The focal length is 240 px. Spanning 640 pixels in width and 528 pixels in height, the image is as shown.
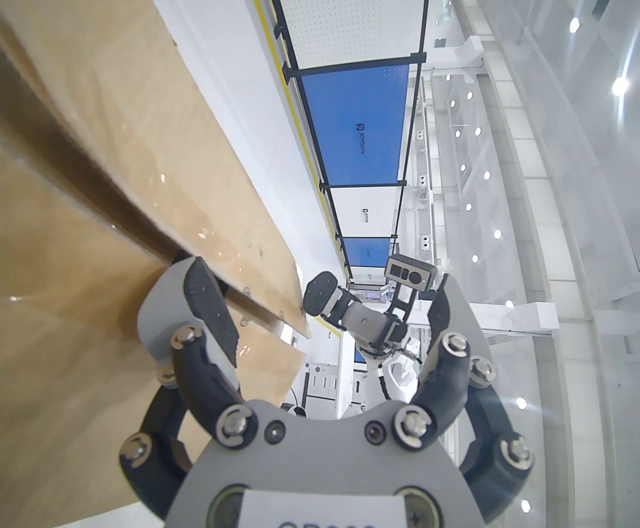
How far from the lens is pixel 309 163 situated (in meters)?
2.742

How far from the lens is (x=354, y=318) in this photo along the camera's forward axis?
313 millimetres

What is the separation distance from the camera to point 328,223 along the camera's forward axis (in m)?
3.788

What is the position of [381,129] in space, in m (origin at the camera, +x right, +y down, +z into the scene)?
(0.561, -1.375, 2.416)

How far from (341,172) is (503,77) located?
6816 millimetres

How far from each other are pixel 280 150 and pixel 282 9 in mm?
963

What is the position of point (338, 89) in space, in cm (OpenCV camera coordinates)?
(10.9, -157.2, 209.9)

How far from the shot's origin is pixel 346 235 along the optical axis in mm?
4333

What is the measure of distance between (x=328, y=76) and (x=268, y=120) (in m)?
0.723

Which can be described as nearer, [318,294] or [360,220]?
[318,294]

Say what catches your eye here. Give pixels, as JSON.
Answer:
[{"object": "box", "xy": [101, 149]}]

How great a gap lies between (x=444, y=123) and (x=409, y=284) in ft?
30.765

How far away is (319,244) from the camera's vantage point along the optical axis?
3450 millimetres

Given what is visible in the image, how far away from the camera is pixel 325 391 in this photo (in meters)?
2.847

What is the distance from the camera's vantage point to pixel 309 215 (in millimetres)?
2886

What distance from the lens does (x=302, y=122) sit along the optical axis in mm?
2431

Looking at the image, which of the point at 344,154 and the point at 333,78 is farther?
the point at 344,154

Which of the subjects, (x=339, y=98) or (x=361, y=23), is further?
(x=339, y=98)
